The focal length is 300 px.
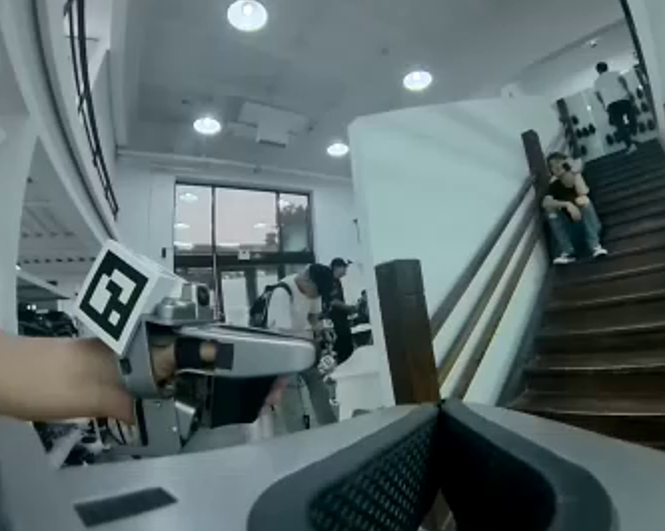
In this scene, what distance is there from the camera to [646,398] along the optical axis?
824 millimetres

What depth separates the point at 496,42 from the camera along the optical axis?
399.3 centimetres

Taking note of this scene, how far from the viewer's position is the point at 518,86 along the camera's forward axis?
4325 millimetres

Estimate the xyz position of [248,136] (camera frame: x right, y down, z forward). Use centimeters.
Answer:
(-205.8, -292.0, 699.5)

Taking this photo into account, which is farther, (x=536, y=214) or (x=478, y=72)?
(x=478, y=72)

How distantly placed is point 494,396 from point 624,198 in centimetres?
222.0

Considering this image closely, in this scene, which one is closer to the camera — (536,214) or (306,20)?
(536,214)

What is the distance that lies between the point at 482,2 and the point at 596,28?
2042 millimetres

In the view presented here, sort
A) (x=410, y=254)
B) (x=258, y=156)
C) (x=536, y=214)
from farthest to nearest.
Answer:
1. (x=258, y=156)
2. (x=536, y=214)
3. (x=410, y=254)

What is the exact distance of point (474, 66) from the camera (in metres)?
4.575

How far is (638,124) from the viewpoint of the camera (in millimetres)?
2336

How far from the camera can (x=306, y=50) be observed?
4.782 meters

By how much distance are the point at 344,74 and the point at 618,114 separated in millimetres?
4716

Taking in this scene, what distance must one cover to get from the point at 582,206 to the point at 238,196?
7.878 meters

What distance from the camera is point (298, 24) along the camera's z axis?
14.101 ft

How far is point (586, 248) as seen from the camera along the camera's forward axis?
5.622 feet

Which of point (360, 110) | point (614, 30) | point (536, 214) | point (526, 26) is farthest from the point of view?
point (360, 110)

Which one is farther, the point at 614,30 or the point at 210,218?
the point at 210,218

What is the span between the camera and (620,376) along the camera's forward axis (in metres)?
0.974

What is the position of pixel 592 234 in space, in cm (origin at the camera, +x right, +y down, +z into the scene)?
(185.1, -22.1, 164.1)

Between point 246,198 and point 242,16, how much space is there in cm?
460.6

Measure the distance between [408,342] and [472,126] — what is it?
1672mm

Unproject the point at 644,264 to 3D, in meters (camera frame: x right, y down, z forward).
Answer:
(1.886, 0.015, 1.213)
